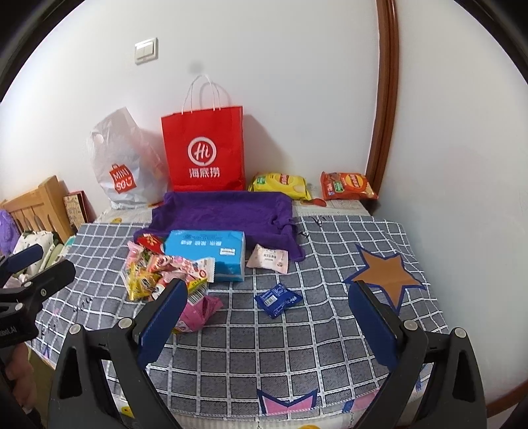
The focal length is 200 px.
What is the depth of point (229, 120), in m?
0.48
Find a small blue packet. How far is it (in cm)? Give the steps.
Position in the image: (277, 298)
Edges: (261, 309), (290, 290)
Apparent size = √((290 - 261)² + (309 - 290)²) = 35 px
Physical size ≈ 5.7 cm
Depth = focal length × physical size / apparent size = 200 × 5.7 / 35 = 32.6 cm
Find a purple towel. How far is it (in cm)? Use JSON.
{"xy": [224, 211], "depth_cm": 54.8}
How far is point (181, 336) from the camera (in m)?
0.26
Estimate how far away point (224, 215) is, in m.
0.53
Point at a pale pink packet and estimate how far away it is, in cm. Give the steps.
Position in the image: (269, 259)
Edges: (250, 255), (288, 262)
Apparent size = √((288 - 250)² + (262 - 255)²) = 39 px
Physical size ≈ 7.7 cm
Depth = focal length × physical size / apparent size = 200 × 7.7 / 39 = 39.5 cm
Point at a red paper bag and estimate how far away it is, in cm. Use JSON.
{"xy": [205, 152], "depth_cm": 53.0}
